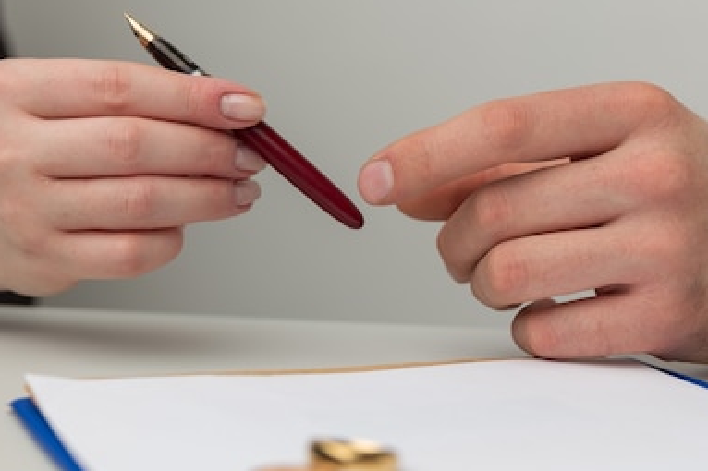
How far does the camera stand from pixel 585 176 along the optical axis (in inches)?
27.5

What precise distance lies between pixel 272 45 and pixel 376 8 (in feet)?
0.42

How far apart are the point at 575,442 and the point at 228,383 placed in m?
0.18

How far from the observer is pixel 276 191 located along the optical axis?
1420mm

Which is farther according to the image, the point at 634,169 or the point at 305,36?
the point at 305,36

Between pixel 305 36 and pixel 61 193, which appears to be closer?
pixel 61 193

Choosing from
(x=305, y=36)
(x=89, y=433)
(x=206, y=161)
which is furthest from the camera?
(x=305, y=36)

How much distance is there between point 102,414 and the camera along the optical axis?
54cm

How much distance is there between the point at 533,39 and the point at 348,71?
0.22 meters

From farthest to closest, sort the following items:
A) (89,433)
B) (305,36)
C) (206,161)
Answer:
1. (305,36)
2. (206,161)
3. (89,433)

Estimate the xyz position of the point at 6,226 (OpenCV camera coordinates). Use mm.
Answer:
(-210, -6, 715)

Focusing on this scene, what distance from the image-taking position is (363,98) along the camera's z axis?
1367mm

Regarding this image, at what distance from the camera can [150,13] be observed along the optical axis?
4.69ft

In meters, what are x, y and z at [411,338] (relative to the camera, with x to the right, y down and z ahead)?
(0.04, 0.08, 0.86)

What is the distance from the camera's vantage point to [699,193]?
2.32 feet

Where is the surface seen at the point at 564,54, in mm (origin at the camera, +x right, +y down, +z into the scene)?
(236, -202, 1313)

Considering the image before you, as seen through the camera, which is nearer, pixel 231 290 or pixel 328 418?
pixel 328 418

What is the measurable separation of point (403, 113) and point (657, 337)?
0.69m

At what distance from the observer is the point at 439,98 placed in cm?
135

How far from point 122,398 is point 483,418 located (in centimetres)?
17

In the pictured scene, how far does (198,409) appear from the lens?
1.81ft

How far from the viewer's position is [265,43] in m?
1.38

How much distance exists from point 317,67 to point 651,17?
38cm
